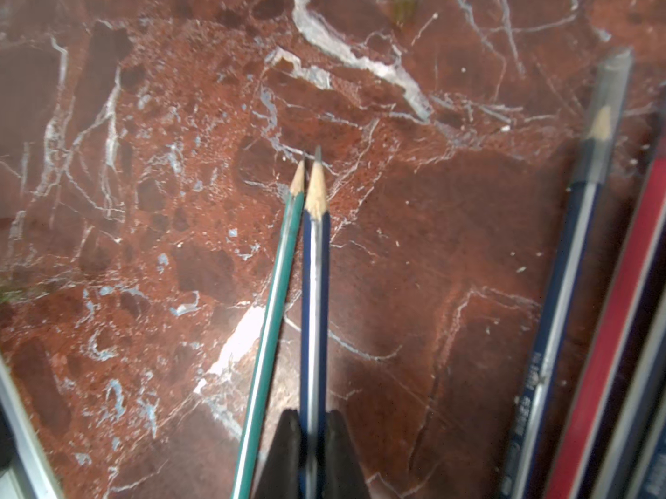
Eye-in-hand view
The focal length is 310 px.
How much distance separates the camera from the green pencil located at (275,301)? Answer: Around 12.7 cm.
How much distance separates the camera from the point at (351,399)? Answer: Around 12.1 cm.
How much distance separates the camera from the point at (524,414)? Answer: Around 10.6 cm.
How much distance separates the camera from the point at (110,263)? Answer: Around 15.0 cm.
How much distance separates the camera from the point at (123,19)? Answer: Around 17.0 cm.
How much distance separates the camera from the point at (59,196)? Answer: Around 16.2 cm.
